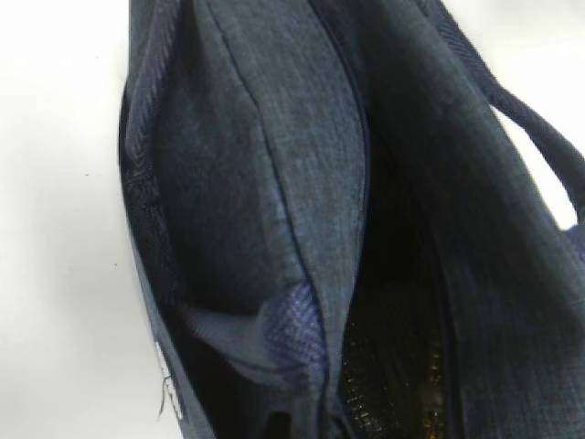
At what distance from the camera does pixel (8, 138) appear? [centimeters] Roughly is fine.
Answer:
35 centimeters or so.
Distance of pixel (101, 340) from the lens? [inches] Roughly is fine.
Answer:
Around 12 inches.
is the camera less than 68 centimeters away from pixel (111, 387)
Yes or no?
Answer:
Yes
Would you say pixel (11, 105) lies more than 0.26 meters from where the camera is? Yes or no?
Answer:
Yes
